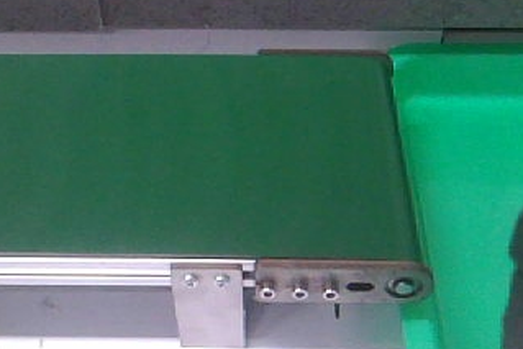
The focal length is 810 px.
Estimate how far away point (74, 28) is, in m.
0.53
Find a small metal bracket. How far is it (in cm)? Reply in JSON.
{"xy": [205, 290], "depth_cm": 38.1}
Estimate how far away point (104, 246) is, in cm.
38.0
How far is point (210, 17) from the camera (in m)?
0.52
